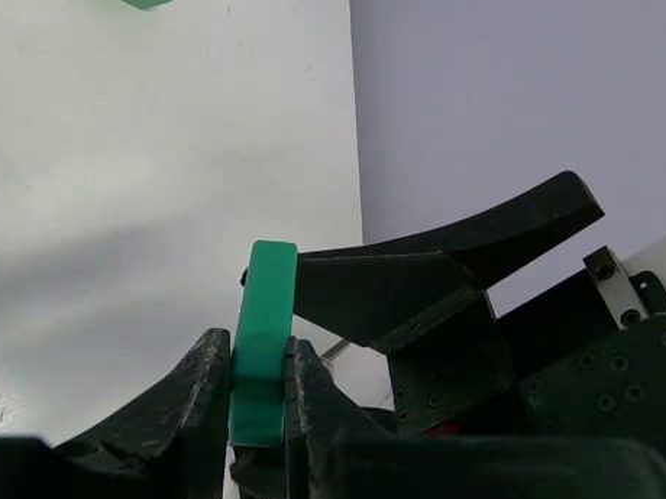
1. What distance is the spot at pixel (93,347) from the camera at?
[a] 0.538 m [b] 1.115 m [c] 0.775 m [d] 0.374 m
d
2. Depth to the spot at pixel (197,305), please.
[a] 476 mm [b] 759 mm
a
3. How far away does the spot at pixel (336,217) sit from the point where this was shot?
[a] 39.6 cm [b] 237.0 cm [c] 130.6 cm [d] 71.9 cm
d
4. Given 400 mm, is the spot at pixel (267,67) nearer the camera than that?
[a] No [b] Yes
a
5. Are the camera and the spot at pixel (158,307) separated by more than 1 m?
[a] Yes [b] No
b
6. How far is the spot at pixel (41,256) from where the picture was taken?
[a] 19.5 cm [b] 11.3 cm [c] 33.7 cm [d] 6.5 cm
c
